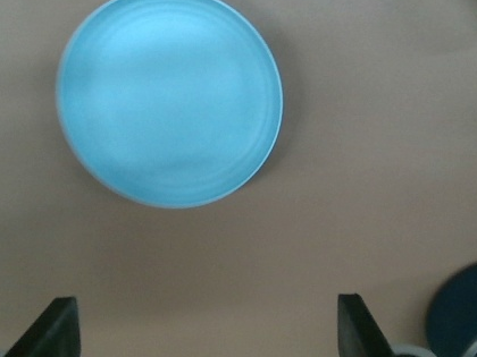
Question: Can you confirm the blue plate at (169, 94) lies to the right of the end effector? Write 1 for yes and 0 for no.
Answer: 0

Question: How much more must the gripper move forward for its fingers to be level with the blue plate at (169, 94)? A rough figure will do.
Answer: Something like 250 millimetres.

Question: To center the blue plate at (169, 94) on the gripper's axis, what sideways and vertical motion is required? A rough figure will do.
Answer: Move 50 millimetres left and 74 millimetres up.

